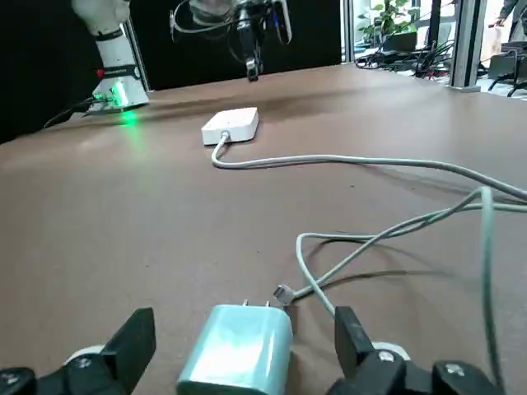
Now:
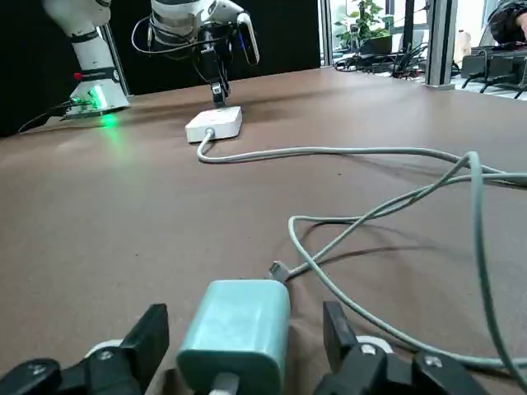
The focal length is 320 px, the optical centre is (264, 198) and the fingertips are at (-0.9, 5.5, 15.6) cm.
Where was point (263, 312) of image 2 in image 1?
[263, 343]
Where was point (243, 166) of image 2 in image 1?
[257, 173]
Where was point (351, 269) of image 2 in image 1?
[358, 292]
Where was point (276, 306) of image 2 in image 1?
[276, 337]
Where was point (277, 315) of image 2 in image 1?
[277, 347]
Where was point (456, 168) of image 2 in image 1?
[470, 199]
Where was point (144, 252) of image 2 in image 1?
[152, 263]
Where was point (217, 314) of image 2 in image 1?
[218, 343]
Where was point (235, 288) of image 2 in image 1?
[236, 315]
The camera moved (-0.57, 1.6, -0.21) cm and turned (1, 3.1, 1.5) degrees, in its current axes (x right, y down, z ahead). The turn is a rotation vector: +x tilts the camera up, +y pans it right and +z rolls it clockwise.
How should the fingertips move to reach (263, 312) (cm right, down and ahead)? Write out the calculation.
In image 1: (263, 343)
Lens distortion: small
Without the rotation = (263, 343) rotated by (-1, -3.1, -1.5) degrees = (249, 350)
Shift in y = 350 - 312 = 38 px
Pixels from centre = 350 - 198 = 152 px
Depth = (focal length * move down - pixels from centre * move ahead) / shift = (320 * 1.6 - 152 * (-0.21)) / 38 = (512 - (-31.92)) / 38 = 543.92 / 38 = 14.3 cm
Right of the camera = (x - centre x) * depth / focal length = (263 - 264) * 14.3 / 320 = 0.0 cm
Down from the camera = (y - centre y) * depth / focal length = (312 - 198) * 14.3 / 320 = 5.1 cm
From the fingertips = (right, down, depth) - fingertips = (0.0, 5.1, 14.3) - (-0.9, 5.5, 15.6) = (0.9, -0.4, -1.3) cm
Is that point where the fingertips would close? yes
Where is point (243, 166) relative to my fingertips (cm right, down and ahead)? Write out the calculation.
In image 1: (257, 173)
Lens distortion: small
Without the rotation = (257, 173) rotated by (-1, -3.1, -1.5) degrees = (239, 179)
Shift in y = 179 - 166 = 13 px
Pixels from centre = 179 - 198 = -19 px
Depth = (focal length * move down - pixels from centre * move ahead) / shift = (320 * 1.6 - (-19) * (-0.21)) / 13 = (512 - 3.99) / 13 = 508.01 / 13 = 39.1 cm
Right of the camera = (x - centre x) * depth / focal length = (243 - 264) * 39.1 / 320 = -2.6 cm
Down from the camera = (y - centre y) * depth / focal length = (166 - 198) * 39.1 / 320 = -3.9 cm
From the fingertips = (right, down, depth) - fingertips = (-2.6, -3.9, 39.1) - (-0.9, 5.5, 15.6) = (-1.7, -9.4, 23.5) cm
Is that point where the fingertips would close? no
